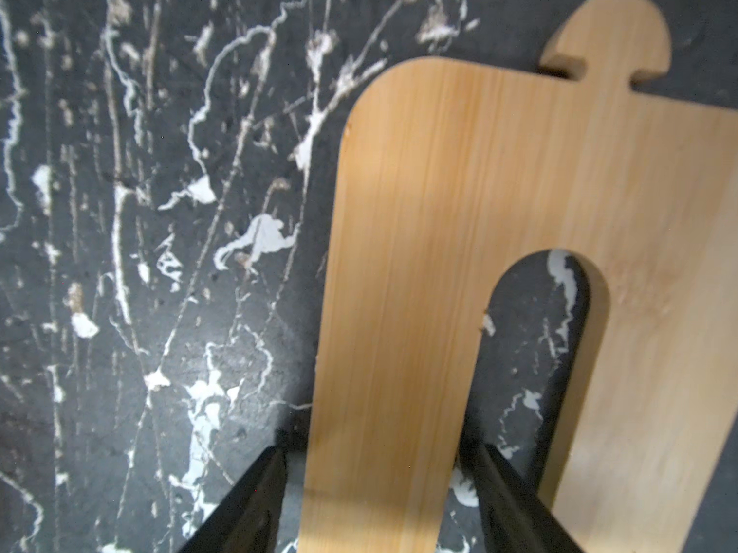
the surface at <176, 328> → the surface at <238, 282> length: 0.022m
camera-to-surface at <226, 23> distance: 0.076m
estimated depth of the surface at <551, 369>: 0.091m
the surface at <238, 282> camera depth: 0.089m
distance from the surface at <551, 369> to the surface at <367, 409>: 0.053m
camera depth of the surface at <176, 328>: 0.092m
